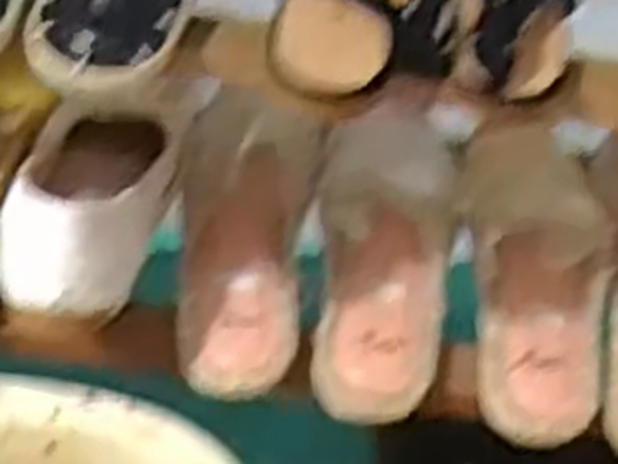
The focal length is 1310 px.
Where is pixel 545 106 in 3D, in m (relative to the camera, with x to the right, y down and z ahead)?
(0.106, -0.057, 0.608)

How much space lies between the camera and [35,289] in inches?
25.80

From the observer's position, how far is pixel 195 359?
744mm

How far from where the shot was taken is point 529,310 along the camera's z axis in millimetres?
787

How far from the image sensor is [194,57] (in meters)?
0.607

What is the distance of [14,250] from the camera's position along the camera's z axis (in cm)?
66.3

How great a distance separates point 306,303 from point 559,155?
191 millimetres

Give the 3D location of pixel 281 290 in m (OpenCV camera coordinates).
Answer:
(-0.017, 0.034, 0.769)

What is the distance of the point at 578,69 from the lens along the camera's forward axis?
62.3cm

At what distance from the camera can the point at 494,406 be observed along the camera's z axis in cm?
74.7

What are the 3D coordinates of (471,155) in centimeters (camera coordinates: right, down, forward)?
(10.2, -4.9, 85.0)

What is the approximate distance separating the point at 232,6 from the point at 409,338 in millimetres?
246

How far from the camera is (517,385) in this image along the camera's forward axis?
749 millimetres

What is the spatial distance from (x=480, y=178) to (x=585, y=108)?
21.3 centimetres

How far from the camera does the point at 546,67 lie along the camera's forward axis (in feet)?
1.959

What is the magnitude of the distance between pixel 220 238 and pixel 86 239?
14.4cm
